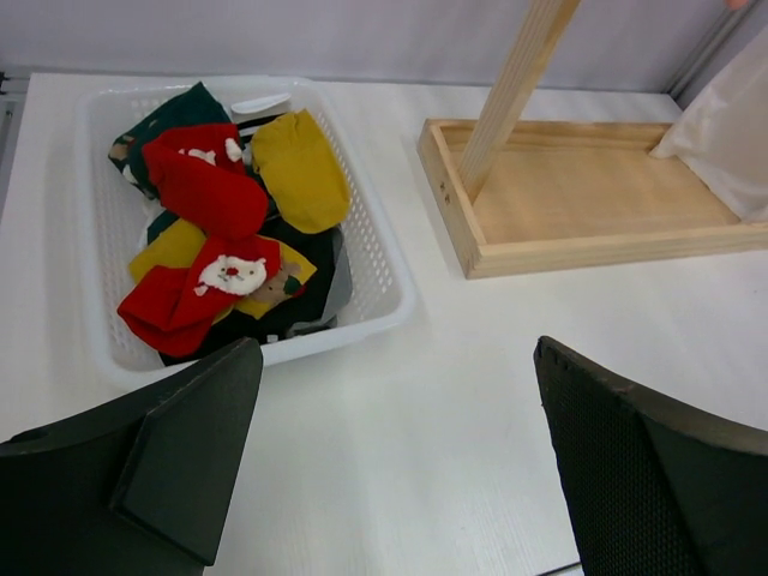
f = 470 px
Question: Would you need to slide right to line up with the white basket near [111, 213]? Format: JSON
Answer: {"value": false}

Question: Is the gripper going to be short of the white basket near [111, 213] even after moving 30 cm in the direction it points? Format: JSON
Answer: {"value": false}

